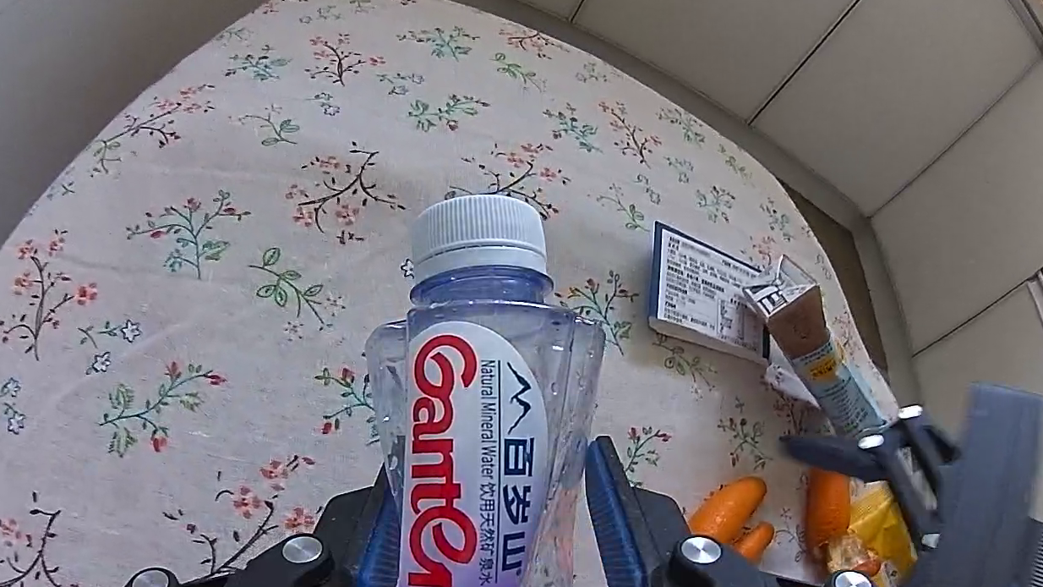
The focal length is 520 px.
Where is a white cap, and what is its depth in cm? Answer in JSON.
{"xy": [465, 231], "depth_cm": 10.8}
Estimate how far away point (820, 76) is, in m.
0.757
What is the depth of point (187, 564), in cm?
14.0
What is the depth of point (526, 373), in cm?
9.5
